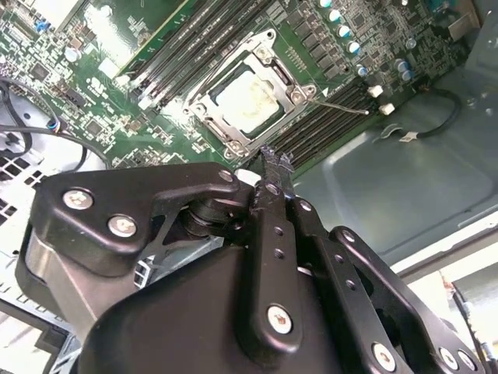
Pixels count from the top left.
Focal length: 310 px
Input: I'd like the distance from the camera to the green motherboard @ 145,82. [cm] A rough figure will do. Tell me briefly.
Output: The camera is 25 cm from the green motherboard @ 145,82.
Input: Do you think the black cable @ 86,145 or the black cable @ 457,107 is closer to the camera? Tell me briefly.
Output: The black cable @ 457,107 is the nearer one.
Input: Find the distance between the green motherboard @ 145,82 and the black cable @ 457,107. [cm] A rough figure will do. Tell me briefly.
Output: About 24 cm apart.
